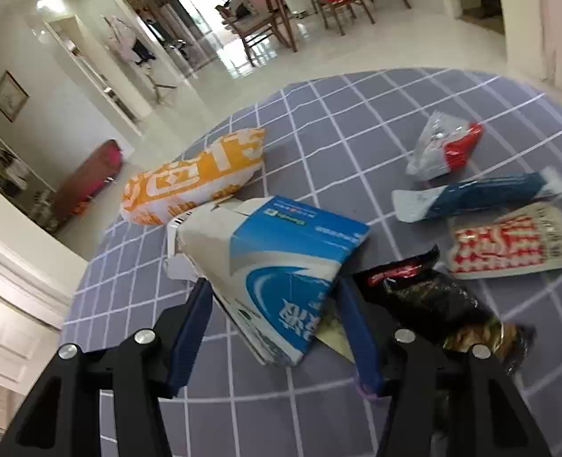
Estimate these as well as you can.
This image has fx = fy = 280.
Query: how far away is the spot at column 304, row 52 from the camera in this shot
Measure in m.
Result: Roughly 2.18 meters.
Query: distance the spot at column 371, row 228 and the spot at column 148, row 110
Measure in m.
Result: About 4.11 meters.
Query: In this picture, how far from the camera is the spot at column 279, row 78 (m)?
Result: Close to 2.02 meters.
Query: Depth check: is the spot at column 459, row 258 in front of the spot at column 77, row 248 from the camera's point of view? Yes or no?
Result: yes
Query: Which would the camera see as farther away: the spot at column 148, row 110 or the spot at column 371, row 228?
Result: The spot at column 148, row 110 is the more distant one.
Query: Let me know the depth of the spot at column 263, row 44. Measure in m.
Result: It's roughly 2.93 meters from the lens.
